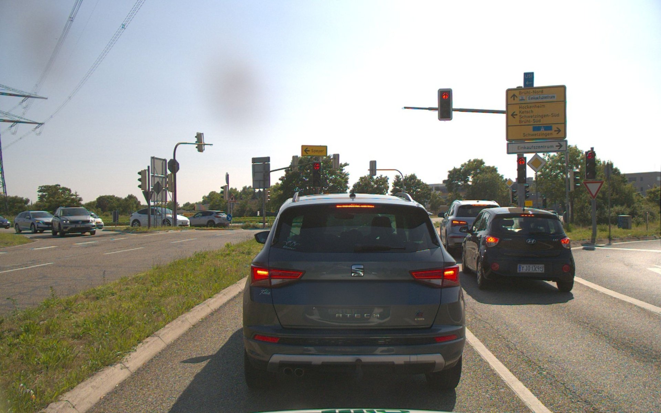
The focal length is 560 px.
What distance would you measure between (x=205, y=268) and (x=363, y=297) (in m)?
8.11

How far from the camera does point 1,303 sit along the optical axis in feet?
27.5

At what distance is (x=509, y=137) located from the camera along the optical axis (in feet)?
81.1

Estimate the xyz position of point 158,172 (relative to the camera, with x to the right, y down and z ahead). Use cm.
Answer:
(-1108, -181, 3481)

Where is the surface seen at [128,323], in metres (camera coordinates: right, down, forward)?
(-2.32, 1.28, 6.22)

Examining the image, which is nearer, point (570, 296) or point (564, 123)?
point (570, 296)

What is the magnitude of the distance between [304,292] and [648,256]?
1590cm

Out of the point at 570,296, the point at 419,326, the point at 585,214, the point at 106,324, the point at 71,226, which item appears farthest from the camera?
the point at 585,214

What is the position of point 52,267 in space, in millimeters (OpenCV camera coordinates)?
(-6930, 1488, 13572)

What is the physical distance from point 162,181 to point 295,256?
1253 inches

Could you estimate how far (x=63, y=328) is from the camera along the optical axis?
5.90 metres

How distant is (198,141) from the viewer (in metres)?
40.3

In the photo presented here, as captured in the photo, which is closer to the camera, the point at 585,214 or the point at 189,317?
the point at 189,317

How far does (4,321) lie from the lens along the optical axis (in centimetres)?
631

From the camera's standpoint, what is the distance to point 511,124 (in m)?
24.7

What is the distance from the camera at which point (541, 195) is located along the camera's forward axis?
6819 centimetres

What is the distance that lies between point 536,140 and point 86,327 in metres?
22.0

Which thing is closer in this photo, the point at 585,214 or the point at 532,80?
the point at 532,80

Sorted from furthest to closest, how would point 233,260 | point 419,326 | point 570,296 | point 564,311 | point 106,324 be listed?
point 233,260, point 570,296, point 564,311, point 106,324, point 419,326

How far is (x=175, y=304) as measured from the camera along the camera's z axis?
759cm

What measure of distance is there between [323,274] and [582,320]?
4.89m

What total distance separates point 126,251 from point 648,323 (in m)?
16.0

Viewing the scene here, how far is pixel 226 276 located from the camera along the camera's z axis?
1030 centimetres
